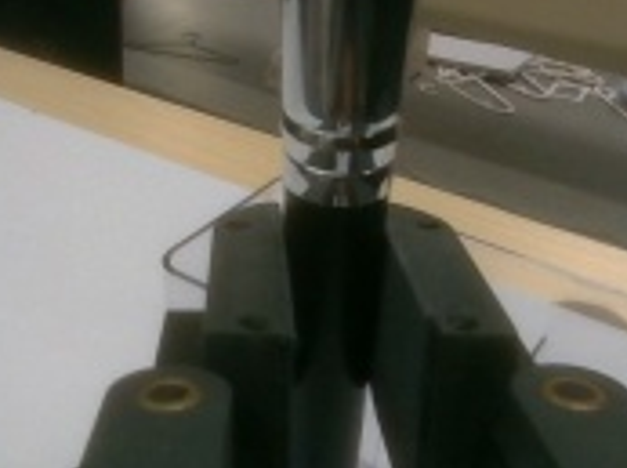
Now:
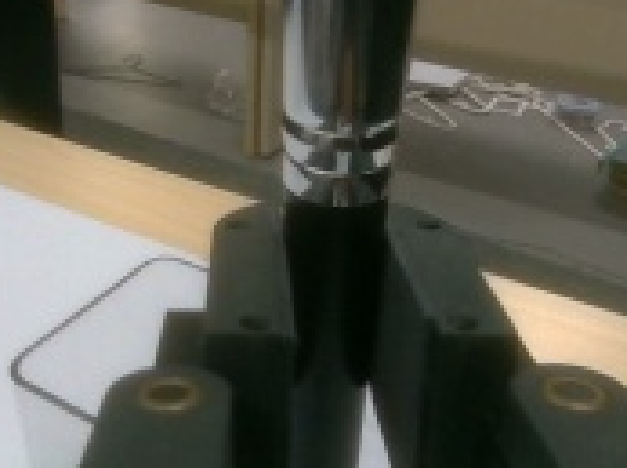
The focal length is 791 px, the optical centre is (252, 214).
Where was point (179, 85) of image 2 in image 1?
[237, 62]
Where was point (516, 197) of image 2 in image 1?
[574, 183]
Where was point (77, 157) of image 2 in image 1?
[163, 112]
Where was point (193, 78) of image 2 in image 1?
[250, 55]
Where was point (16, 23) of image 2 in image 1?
out of view
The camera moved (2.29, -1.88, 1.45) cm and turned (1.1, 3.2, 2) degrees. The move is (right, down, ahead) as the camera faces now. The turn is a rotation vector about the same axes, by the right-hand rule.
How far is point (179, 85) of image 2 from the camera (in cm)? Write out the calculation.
Match in image 1: (237, 62)
Lens distortion: small
Without the rotation = (237, 62) rotated by (-1.1, -3.2, -2) degrees = (188, 79)
Disparity in x = 188 - 179 = 9 px, too small to triangulate
Depth by eye: about 230.6 cm
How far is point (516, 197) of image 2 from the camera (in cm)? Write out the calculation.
Match in image 1: (574, 183)
Lens distortion: small
Without the rotation = (574, 183) rotated by (-1.1, -3.2, -2) degrees = (522, 188)
Disparity in y = 188 - 197 = -9 px, too small to triangulate
Depth by eye: about 183.4 cm
